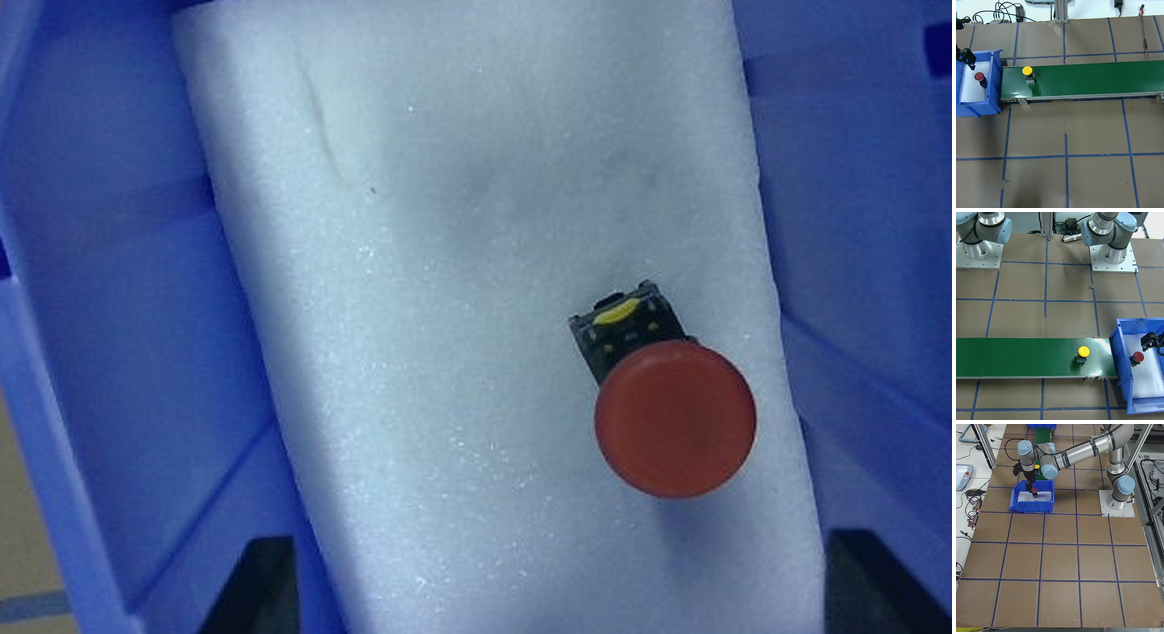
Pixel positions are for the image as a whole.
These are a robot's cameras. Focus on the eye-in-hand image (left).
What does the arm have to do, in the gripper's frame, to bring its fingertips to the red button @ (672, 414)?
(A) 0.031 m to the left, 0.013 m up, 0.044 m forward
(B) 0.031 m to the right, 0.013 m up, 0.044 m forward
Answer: B
